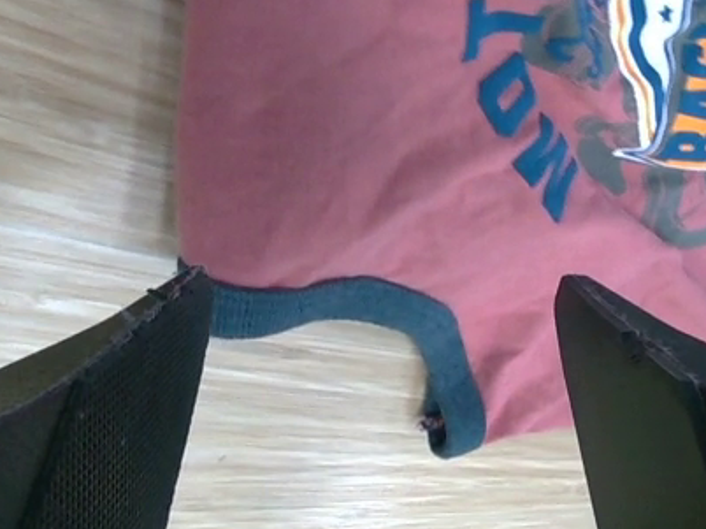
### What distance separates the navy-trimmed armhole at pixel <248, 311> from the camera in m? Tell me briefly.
The navy-trimmed armhole at pixel <248, 311> sits 0.179 m from the camera.

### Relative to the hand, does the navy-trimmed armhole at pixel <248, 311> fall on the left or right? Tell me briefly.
In this image, the navy-trimmed armhole at pixel <248, 311> sits on the gripper's left.

